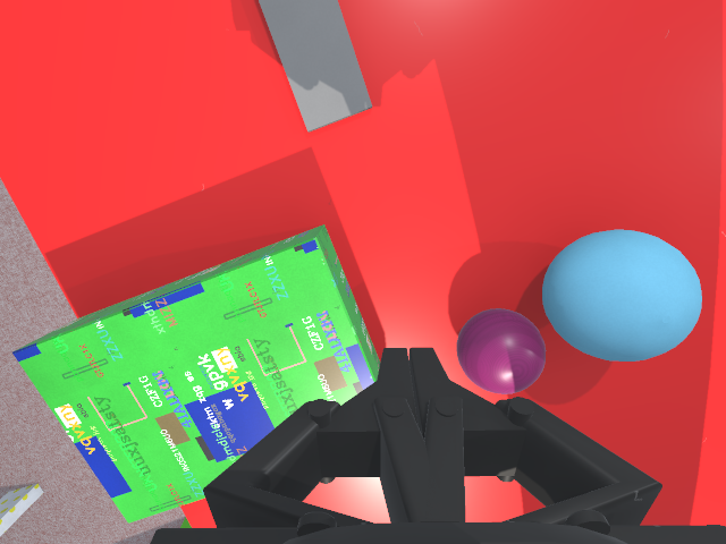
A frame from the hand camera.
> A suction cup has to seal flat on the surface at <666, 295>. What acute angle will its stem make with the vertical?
20 degrees
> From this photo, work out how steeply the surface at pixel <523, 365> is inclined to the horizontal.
11 degrees
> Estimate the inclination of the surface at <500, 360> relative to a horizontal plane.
23 degrees
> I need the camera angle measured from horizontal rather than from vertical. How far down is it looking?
75 degrees
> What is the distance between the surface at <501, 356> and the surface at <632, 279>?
5.6 centimetres
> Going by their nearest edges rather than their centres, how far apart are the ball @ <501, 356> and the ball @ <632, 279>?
0.6 centimetres
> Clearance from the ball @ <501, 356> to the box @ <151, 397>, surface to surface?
3.8 centimetres
